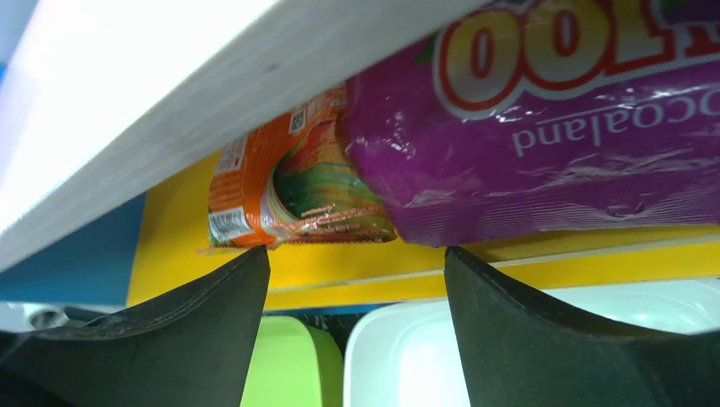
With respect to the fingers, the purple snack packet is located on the right.
